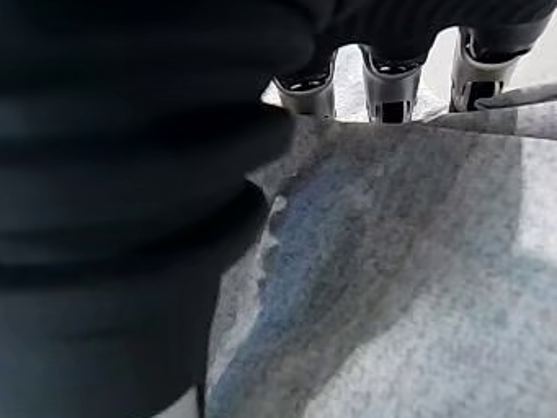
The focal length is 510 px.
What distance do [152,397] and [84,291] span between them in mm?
19

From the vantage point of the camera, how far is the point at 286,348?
12.0 cm

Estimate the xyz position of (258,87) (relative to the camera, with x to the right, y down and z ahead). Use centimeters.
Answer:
(-0.2, -1.5, 6.5)

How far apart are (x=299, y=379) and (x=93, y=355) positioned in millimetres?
67

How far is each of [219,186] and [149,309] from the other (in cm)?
1.6

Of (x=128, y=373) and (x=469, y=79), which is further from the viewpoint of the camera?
(x=469, y=79)

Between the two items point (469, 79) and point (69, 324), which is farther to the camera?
point (469, 79)

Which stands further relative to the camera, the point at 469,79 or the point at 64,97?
the point at 469,79

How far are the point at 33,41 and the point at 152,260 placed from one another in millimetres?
24

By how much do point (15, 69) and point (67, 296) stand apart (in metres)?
0.022

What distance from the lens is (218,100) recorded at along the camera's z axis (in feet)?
0.197

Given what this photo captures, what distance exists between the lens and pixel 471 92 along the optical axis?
120 mm

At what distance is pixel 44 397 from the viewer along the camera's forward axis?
6.2cm

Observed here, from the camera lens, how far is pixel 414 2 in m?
0.091

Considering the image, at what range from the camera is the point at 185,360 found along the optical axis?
6.8 centimetres

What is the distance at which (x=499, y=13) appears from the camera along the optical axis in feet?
0.317

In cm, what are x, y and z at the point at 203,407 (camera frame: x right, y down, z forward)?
(-1.1, 3.1, 8.1)

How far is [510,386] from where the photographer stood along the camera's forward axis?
104 millimetres

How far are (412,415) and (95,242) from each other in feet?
0.260

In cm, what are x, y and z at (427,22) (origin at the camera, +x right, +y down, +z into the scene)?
(2.9, -3.6, 9.7)

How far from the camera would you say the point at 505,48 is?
0.105 metres
